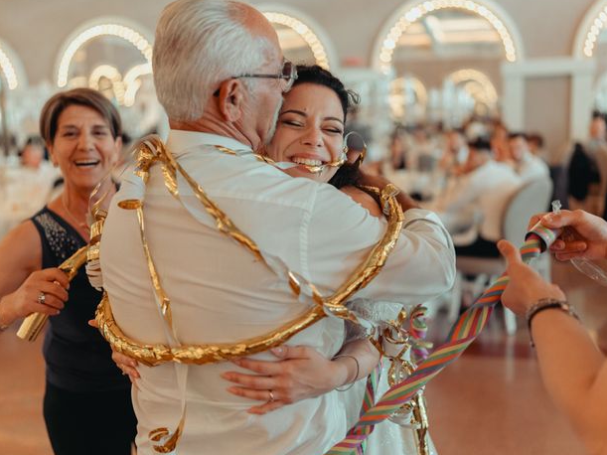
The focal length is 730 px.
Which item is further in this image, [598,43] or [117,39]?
[117,39]

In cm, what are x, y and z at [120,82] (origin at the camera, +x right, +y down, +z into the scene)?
(-279, -221, 1114)

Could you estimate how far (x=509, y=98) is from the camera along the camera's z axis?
928 centimetres

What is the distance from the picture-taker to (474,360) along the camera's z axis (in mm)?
4201

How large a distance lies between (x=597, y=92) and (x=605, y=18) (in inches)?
38.1

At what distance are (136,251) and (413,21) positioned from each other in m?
9.21

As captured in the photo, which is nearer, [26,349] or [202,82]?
[202,82]

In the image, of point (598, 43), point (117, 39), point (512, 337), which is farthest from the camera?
point (117, 39)

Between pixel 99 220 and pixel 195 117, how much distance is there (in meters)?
0.32

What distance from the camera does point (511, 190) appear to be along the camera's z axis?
5.04 meters

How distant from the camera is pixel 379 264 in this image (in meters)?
1.04

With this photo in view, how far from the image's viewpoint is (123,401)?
1.84 m

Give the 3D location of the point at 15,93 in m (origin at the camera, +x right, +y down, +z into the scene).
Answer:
(-4.06, -1.88, 10.27)

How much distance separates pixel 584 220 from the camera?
1.30 m

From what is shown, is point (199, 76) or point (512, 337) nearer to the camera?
point (199, 76)

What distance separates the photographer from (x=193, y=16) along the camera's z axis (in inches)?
42.2

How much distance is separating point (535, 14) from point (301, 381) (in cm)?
897

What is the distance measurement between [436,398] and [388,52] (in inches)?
272

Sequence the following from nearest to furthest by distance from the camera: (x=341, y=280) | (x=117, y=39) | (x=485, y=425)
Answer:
(x=341, y=280) < (x=485, y=425) < (x=117, y=39)

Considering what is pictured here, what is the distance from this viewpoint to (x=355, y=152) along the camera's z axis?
164 cm

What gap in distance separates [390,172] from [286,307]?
6516mm

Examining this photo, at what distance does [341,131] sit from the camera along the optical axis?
1.55 meters

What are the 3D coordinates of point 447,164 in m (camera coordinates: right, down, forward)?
(1.49, -0.65, 7.58)
